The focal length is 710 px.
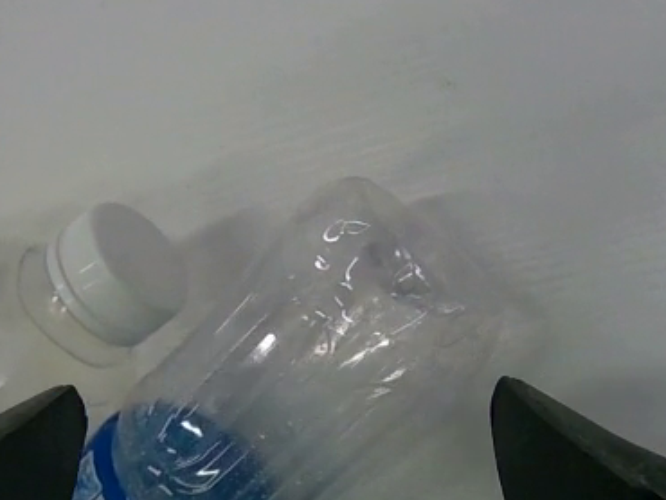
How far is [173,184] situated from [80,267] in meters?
0.067

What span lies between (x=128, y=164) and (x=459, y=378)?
5.59 inches

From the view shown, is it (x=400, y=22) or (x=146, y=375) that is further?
(x=146, y=375)

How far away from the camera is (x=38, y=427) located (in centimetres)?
12.3

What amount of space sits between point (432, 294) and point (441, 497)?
0.059 meters

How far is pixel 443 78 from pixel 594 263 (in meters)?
0.069

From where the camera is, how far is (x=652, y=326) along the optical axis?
0.184 meters

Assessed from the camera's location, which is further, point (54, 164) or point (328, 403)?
point (54, 164)

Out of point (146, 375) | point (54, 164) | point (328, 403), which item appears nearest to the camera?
point (328, 403)

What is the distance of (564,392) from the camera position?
0.191 metres

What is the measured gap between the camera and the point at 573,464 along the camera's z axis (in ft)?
0.338

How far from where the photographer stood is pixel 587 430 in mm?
112

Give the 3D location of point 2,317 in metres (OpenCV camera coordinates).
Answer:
(-0.092, 0.019, 0.194)

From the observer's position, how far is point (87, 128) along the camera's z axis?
10.64 inches

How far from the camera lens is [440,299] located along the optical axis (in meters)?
0.208

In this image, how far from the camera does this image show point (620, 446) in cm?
10.4

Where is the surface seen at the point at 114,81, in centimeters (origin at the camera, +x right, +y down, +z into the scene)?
(-8.1, -6.2, 26.7)

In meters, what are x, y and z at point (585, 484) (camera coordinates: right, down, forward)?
(0.036, 0.033, 0.098)

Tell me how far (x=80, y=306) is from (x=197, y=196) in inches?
2.68

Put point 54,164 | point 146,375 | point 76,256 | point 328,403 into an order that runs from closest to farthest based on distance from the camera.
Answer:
point 76,256 < point 328,403 < point 146,375 < point 54,164

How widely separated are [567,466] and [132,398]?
132 millimetres

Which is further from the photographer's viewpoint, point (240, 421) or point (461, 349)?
point (240, 421)

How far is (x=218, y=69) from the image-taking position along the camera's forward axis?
248 mm
